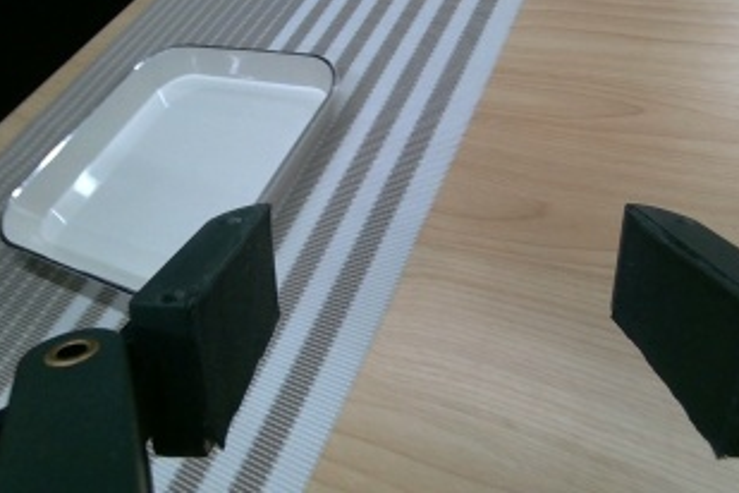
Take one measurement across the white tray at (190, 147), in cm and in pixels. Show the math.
Real size ≈ 15.9 cm
Edges: (75, 269), (291, 52)
Size in pixels = √((291 − 75)² + (269 − 52)²) = 306 px
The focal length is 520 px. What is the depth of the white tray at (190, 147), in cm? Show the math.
Distance from the camera = focal length × real size / size in pixels = 520 × 15.9 / 306 = 27.0 cm
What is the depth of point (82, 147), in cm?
30.2
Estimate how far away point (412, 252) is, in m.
0.212
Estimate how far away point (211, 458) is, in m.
0.182
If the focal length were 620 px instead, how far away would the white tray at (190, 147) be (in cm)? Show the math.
Distance from the camera = focal length × real size / size in pixels = 620 × 15.9 / 306 = 32.2 cm
